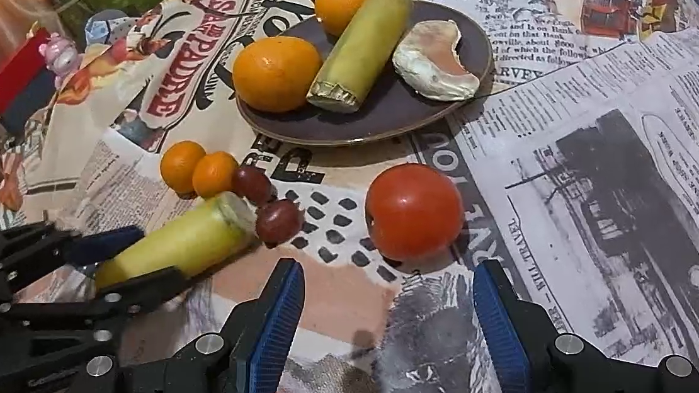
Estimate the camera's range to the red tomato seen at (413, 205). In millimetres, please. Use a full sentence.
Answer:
Looking through the camera, the red tomato seen at (413, 205) is about 172 millimetres away.
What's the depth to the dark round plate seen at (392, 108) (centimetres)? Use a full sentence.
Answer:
From the lens, the dark round plate seen at (392, 108) is about 25.9 centimetres away.
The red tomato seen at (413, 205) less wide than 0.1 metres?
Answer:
Yep.
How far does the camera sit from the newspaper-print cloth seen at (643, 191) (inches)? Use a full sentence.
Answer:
The newspaper-print cloth seen at (643, 191) has a depth from the camera of 7.5 inches.
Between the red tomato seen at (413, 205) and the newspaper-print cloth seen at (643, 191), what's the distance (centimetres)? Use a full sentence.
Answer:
The Euclidean distance from the red tomato seen at (413, 205) to the newspaper-print cloth seen at (643, 191) measures 13.9 centimetres.
